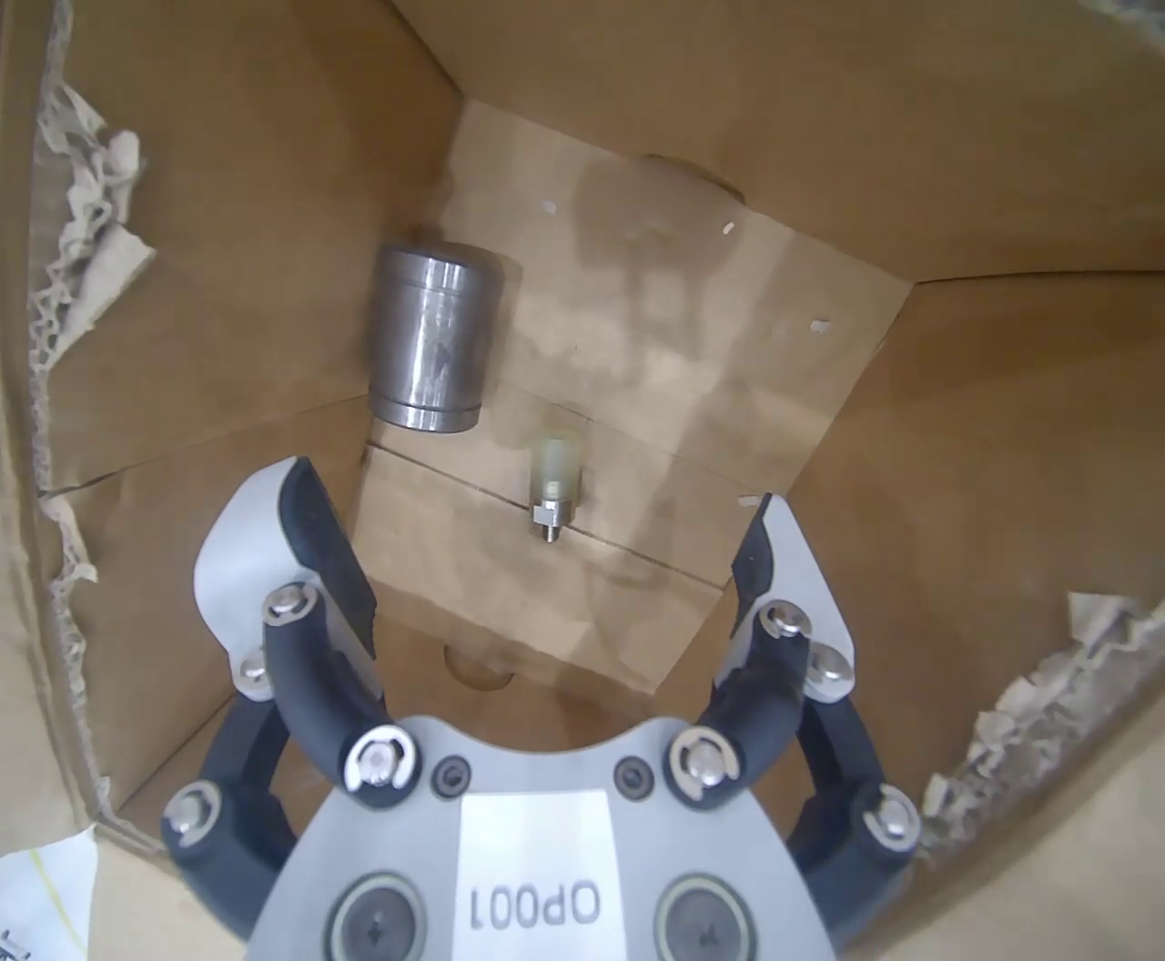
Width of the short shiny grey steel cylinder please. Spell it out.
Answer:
five centimetres
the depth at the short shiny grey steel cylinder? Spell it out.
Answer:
seventeen centimetres
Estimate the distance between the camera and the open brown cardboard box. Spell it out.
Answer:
ten centimetres
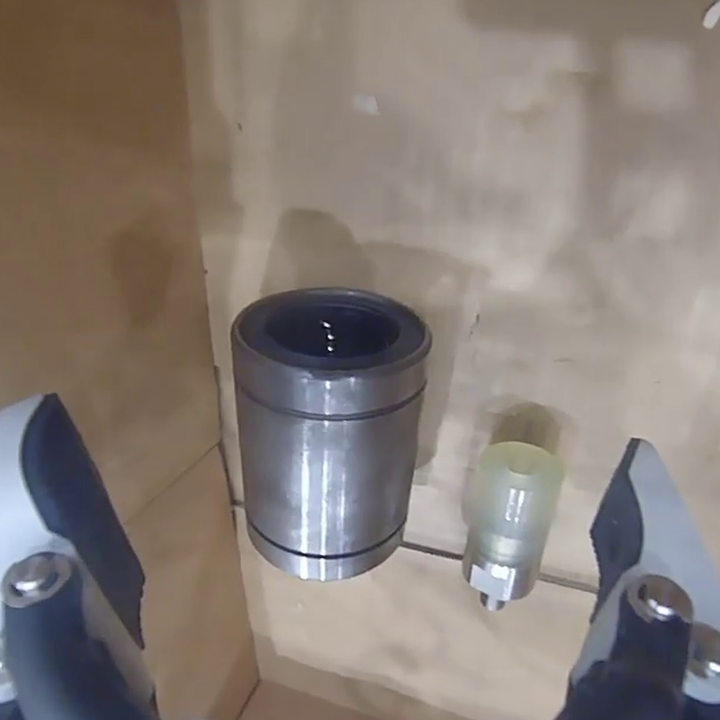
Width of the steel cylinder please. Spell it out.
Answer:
four centimetres
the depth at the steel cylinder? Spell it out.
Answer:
thirteen centimetres
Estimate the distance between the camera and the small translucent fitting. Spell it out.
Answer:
seventeen centimetres
